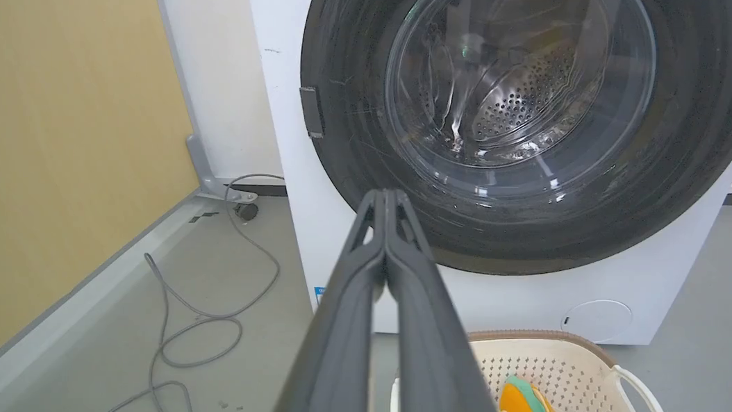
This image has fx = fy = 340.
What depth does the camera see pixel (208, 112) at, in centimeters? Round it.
Somewhere near 107 centimeters.

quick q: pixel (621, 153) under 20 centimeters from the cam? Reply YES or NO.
NO

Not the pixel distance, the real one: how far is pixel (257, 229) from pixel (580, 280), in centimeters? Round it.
Straight line: 86 centimeters.

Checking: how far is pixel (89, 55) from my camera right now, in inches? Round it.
29 inches or so.

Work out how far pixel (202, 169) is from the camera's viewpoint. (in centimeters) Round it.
112 centimeters.

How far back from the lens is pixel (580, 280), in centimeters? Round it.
Looks like 51 centimeters.

